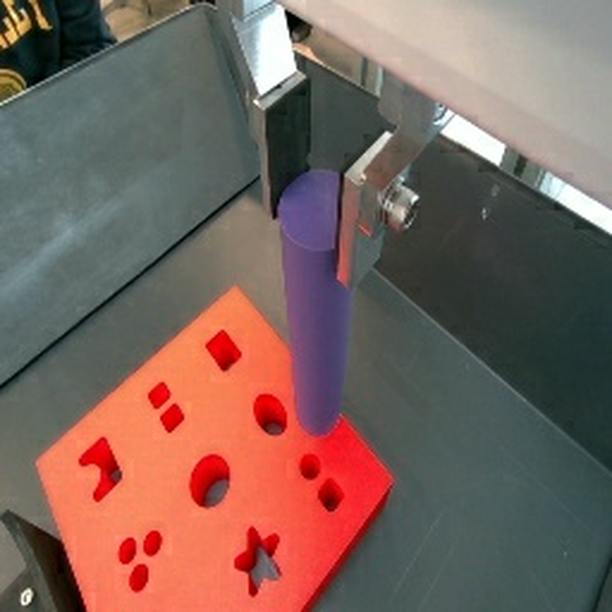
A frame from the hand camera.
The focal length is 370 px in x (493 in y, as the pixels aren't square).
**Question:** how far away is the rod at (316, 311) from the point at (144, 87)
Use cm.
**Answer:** ~47.3 centimeters

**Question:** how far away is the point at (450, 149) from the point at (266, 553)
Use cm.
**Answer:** ~32.3 centimeters

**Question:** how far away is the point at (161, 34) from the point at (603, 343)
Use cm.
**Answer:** ~59.3 centimeters

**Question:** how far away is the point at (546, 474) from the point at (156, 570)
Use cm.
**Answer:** ~36.4 centimeters

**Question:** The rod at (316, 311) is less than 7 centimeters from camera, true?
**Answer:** no

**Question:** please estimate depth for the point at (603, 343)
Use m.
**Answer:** About 0.325 meters.

